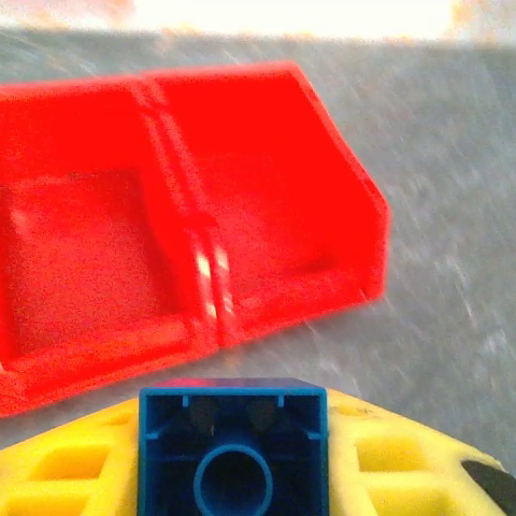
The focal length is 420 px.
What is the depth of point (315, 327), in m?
0.300
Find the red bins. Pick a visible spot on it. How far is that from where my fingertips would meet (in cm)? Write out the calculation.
Where the fingertips would meet: pixel (239, 415), depth ≈ 9.4 cm
Red bins: pixel (261, 215), depth ≈ 33.7 cm
Forward = object depth − fingertip depth = 33.7 − 9.4 = 24.3 cm
Right of the fingertips ≈ 2.1 cm
Down from the fingertips ≈ -6.9 cm
Straight-line distance = √(forward² + right² + down²) = √(24.3² + 2.1² + (-6.9)²) = 25.3 cm
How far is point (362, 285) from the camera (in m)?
0.279
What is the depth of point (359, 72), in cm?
46.8
